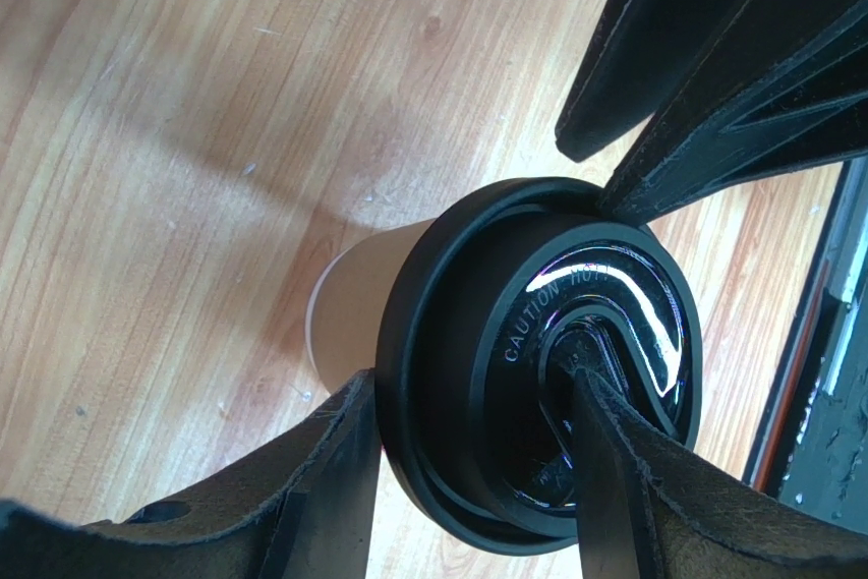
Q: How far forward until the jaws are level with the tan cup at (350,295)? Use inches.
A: Approximately 1.6 inches.
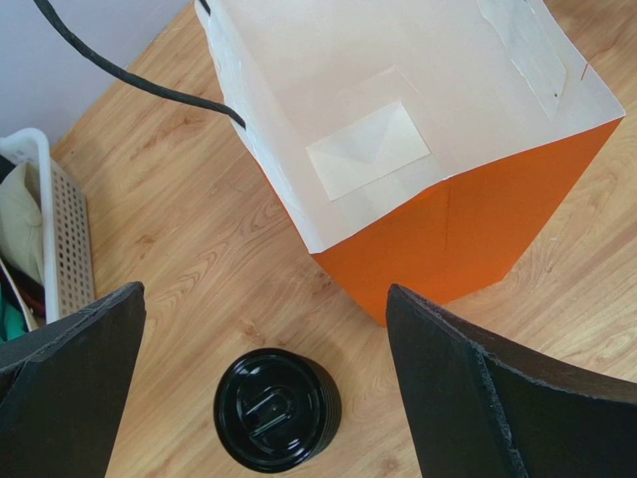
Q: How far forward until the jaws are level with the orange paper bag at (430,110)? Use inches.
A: Approximately 11.5 inches.
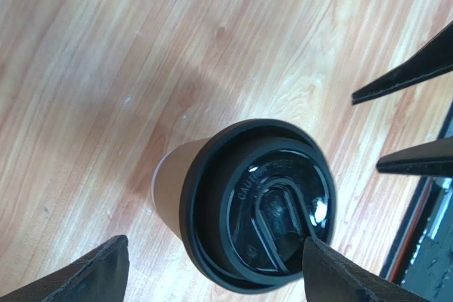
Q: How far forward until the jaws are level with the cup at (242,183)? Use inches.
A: Approximately 1.3 inches.
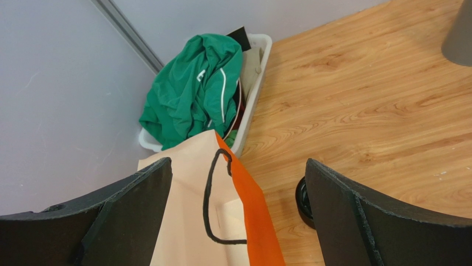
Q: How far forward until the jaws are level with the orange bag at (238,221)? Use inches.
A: Approximately 4.1 inches.
